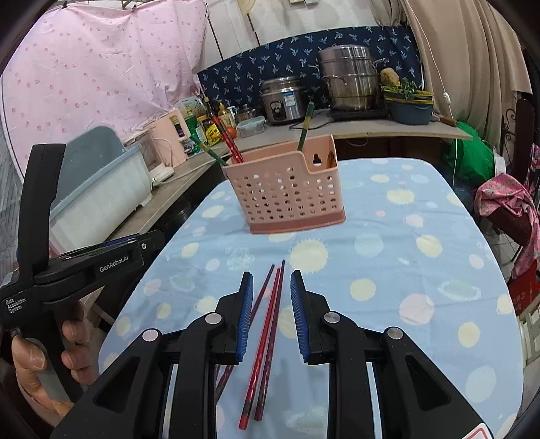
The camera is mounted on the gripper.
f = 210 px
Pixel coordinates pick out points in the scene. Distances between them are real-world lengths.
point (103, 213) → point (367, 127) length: 36.7 inches
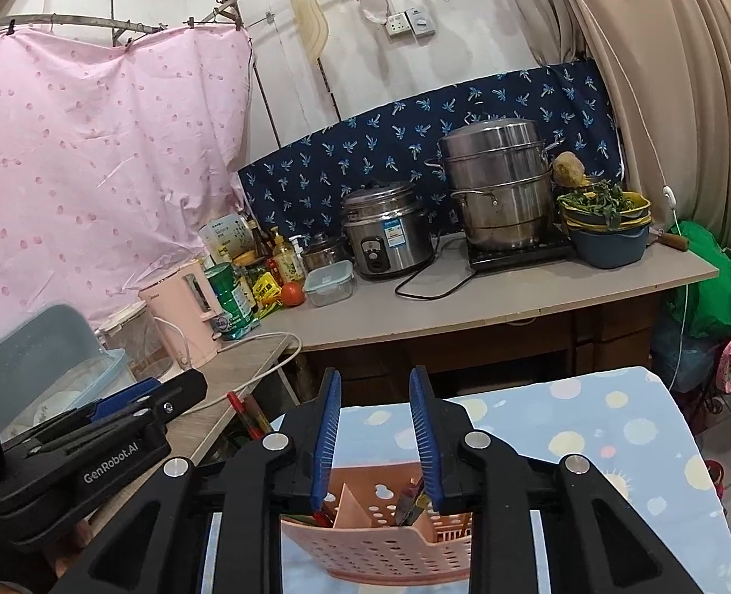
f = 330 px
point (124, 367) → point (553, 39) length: 58.5 inches
